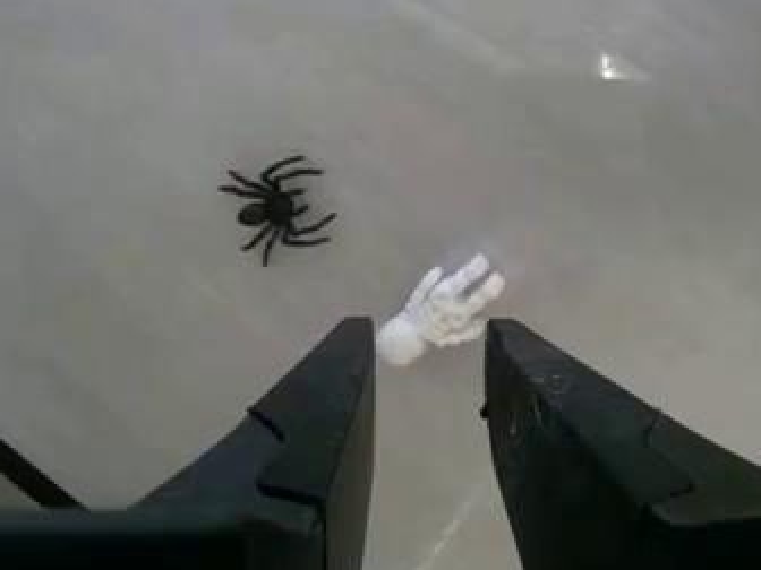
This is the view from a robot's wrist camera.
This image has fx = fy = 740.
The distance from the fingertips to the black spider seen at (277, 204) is 9.7 cm.
